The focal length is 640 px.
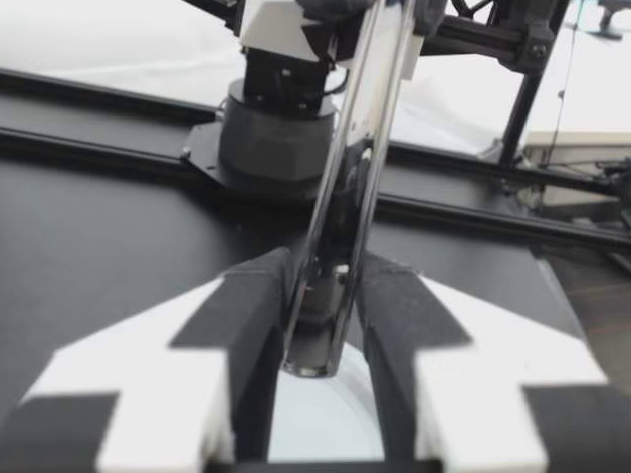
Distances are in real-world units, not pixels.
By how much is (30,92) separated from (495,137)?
0.645 m

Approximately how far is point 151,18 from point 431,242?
570mm

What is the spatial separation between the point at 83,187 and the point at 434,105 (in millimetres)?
532

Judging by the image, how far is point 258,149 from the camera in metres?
0.657

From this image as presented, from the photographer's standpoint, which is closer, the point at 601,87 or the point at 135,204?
the point at 135,204

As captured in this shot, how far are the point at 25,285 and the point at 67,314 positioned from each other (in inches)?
2.00

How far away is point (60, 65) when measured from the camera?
35.56 inches

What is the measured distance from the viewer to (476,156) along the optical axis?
85.9cm

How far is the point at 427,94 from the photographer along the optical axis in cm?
95.4

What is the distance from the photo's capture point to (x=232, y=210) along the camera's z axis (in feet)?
2.198

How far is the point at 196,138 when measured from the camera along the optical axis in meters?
0.721

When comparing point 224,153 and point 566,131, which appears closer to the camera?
point 224,153

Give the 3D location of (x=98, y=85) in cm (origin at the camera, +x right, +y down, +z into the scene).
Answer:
(-28.2, -19.7, 84.5)

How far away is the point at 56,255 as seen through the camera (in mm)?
555

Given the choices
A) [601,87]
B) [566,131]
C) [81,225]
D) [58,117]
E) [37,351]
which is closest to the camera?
[37,351]

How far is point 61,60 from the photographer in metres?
0.904

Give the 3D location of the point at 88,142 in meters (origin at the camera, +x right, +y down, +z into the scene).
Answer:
(-0.249, -0.104, 0.714)

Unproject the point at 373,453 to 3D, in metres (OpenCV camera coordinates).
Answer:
(0.038, 0.144, 0.424)

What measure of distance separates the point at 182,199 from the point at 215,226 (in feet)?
0.197

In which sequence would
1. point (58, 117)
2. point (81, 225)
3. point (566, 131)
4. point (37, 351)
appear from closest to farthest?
point (37, 351)
point (81, 225)
point (58, 117)
point (566, 131)

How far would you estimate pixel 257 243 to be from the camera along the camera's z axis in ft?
2.051

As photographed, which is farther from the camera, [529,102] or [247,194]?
[529,102]

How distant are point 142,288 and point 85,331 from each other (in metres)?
0.067
